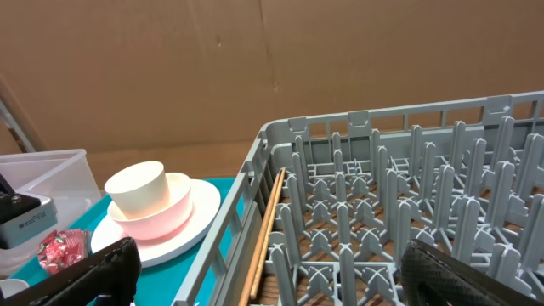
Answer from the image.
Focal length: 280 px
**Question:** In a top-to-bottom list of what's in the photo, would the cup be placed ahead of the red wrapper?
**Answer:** yes

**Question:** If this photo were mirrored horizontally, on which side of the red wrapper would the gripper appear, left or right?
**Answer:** left

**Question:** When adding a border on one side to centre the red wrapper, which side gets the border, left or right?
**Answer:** left

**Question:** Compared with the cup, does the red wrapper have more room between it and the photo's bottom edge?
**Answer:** no

